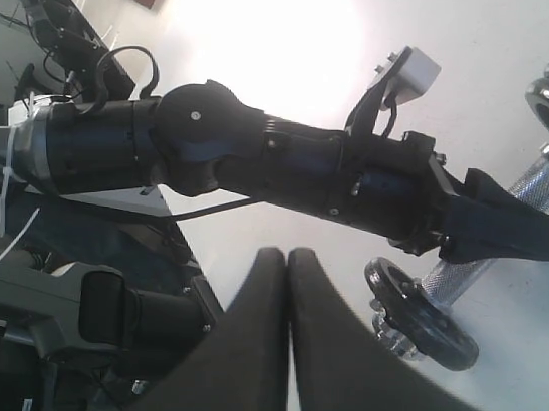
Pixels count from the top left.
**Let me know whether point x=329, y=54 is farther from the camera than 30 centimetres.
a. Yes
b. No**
a.

